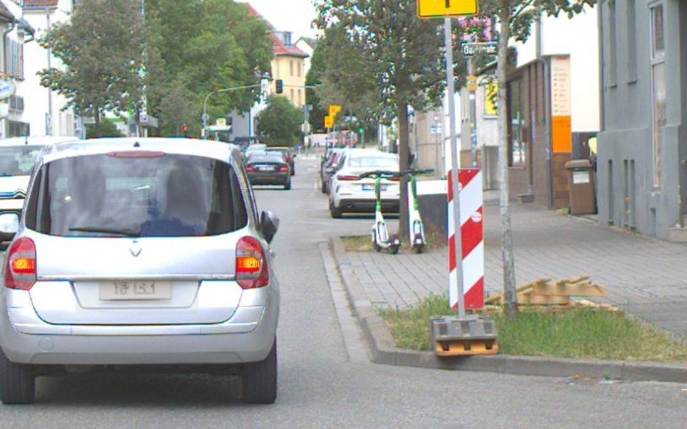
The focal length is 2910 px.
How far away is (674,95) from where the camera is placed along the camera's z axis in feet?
141

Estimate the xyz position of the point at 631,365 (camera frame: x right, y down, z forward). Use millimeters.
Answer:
(1881, 986, 19165)

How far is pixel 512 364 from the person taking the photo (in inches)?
785

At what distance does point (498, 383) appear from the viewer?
1835cm

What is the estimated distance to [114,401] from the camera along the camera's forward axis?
17.0 meters

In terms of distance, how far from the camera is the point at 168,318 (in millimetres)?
16122

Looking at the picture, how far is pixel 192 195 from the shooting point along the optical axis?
16262mm

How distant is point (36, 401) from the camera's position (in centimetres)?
1653

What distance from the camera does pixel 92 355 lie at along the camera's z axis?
1616 centimetres

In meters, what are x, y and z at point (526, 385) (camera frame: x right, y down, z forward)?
(1.16, 1.07, 18.53)

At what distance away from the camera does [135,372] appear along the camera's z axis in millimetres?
16747

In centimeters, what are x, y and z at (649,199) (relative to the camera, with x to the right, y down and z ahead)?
(485, -23, 4647)
